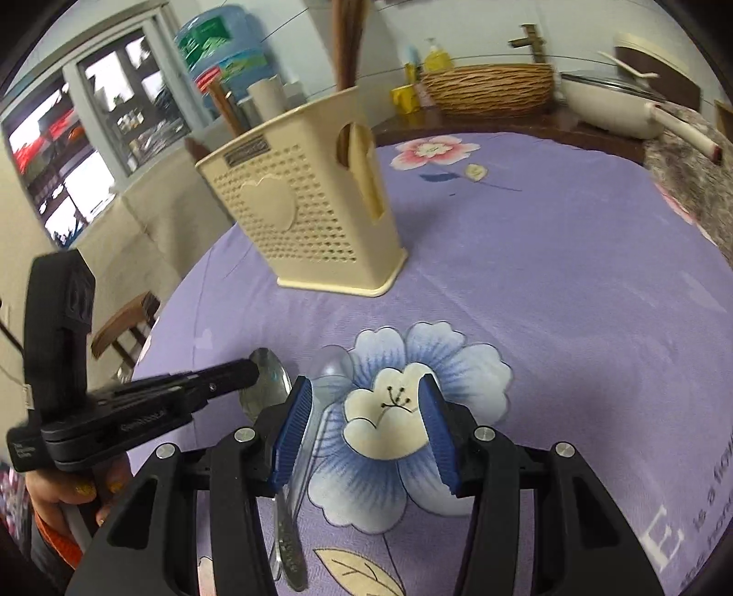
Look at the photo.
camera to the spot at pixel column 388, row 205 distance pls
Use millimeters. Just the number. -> 216
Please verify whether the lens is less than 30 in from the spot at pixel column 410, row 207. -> Yes.
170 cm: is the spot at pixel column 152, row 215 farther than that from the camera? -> No.
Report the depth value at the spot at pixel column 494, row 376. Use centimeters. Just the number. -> 14.9
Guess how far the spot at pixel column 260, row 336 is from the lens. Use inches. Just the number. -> 9.7
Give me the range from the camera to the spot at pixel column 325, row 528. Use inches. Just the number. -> 4.7
